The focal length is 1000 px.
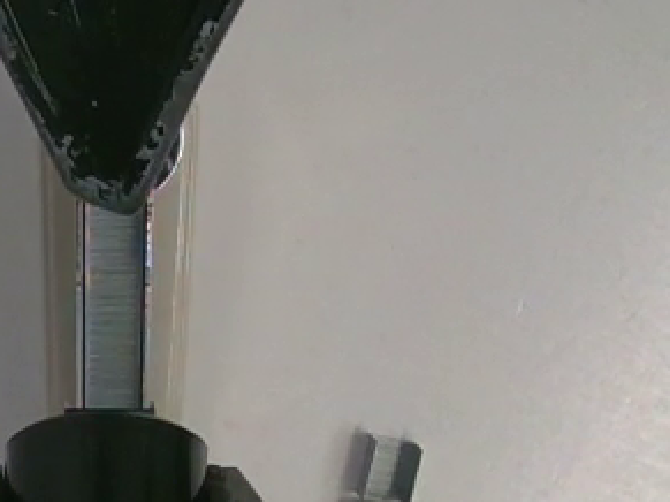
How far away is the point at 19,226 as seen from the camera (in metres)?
0.25

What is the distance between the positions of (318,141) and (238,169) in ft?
0.07

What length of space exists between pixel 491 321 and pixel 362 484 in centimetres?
5.4

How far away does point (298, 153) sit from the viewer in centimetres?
26.2

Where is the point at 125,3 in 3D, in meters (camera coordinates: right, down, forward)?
(-0.029, -0.034, 0.138)

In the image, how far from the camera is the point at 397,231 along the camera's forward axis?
0.27 meters

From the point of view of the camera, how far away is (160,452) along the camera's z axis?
0.417 ft

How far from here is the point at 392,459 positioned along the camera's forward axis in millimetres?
268

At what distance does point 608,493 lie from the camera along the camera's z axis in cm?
27.7

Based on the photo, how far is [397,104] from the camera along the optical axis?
0.27 m

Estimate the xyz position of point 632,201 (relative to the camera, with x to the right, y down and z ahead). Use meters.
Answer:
(0.072, -0.011, 0.274)

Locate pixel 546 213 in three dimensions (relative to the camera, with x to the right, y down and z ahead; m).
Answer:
(0.052, -0.009, 0.271)

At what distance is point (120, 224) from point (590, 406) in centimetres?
16.5

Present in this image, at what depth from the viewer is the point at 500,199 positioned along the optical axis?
10.61 inches

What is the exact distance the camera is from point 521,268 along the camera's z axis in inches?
10.67

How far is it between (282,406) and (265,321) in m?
0.02

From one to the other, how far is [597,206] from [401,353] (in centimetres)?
6.1

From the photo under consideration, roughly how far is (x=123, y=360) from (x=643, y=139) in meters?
0.17
